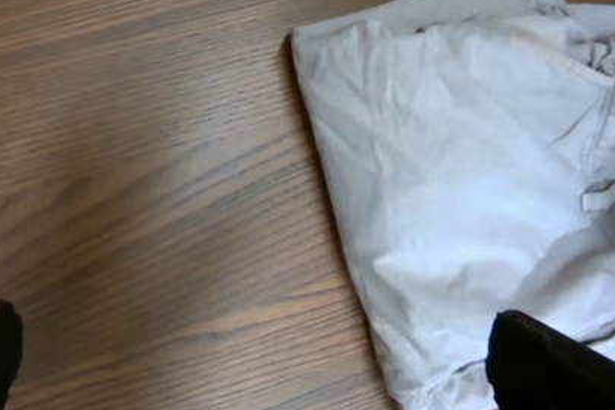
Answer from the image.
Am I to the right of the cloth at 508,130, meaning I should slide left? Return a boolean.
false
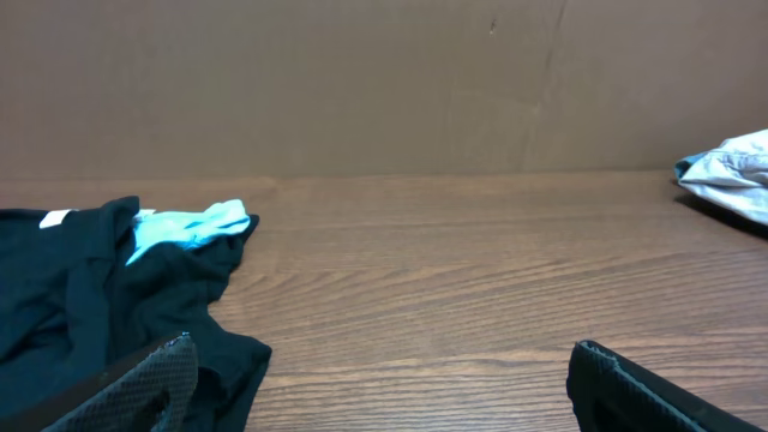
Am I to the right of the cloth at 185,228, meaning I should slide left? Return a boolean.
true
